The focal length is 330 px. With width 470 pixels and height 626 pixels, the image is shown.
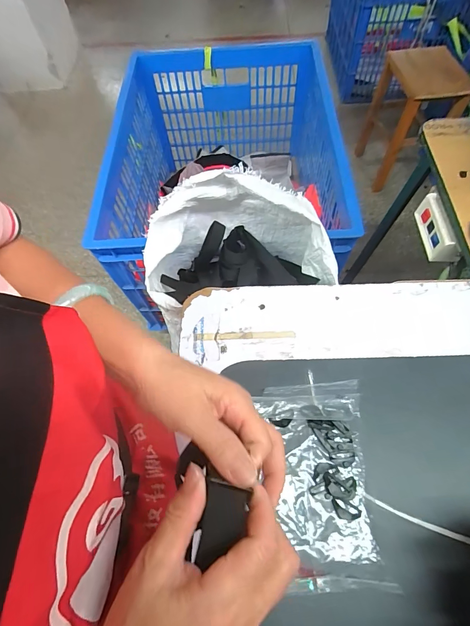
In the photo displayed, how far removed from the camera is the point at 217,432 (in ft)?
0.71

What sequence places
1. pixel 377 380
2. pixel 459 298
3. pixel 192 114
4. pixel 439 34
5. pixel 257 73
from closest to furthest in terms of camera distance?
pixel 377 380 → pixel 459 298 → pixel 257 73 → pixel 192 114 → pixel 439 34

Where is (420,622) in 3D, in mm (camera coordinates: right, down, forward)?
(168, 280, 306)

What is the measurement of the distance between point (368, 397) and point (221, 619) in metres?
0.29

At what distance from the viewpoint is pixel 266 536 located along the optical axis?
195 millimetres

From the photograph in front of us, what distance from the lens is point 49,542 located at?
6.96 inches

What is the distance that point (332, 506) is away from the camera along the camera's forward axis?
1.143 ft

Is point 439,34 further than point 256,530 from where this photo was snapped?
Yes

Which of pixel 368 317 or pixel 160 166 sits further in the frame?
pixel 160 166

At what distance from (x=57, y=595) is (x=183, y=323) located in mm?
302

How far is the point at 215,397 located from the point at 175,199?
1.472 ft

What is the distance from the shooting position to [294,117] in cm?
121.5

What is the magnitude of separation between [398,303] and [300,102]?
1.04 m

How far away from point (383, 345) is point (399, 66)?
4.370 feet

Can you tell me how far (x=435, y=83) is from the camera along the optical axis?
47.47 inches

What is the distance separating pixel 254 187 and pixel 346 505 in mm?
477

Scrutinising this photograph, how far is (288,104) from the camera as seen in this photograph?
1.18 meters

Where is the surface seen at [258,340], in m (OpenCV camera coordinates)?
(0.031, 0.035, 0.435)

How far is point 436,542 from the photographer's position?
336 mm

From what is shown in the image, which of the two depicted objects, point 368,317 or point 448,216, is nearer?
point 368,317

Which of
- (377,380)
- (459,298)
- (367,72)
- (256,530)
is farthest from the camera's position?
(367,72)

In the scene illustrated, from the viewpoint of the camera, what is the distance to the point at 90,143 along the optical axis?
1.69 m

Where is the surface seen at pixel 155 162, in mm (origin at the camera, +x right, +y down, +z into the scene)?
(-292, -554, 1191)
